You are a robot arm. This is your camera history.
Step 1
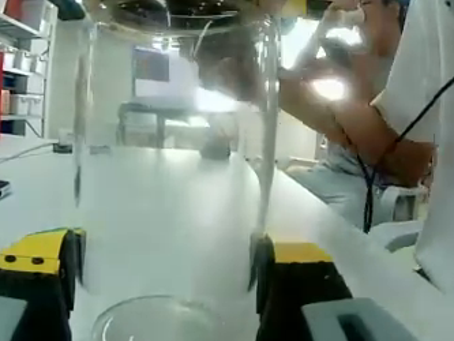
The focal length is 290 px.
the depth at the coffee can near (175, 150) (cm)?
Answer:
8.5cm
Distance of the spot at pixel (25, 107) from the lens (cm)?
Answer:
260.4cm
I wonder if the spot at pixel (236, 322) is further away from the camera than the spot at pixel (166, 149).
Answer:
Yep
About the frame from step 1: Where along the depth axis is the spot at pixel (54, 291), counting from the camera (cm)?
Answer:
6.5cm
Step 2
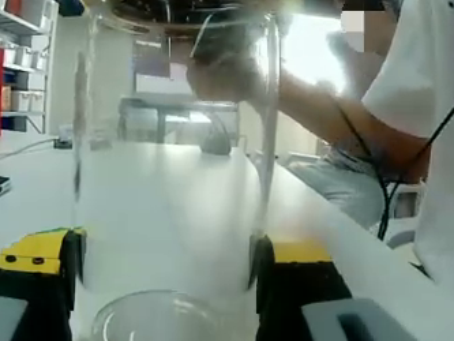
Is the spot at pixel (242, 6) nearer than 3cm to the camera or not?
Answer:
Nope
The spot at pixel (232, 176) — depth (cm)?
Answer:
9.3cm
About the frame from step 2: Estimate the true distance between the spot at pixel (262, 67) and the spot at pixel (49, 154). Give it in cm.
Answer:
53.8cm
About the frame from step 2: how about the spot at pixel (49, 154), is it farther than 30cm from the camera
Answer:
Yep
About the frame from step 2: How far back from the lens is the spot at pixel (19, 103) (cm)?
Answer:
246.1cm
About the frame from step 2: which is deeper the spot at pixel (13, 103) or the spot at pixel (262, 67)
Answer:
The spot at pixel (13, 103)
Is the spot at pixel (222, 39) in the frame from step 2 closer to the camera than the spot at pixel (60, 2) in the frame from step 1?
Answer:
Yep
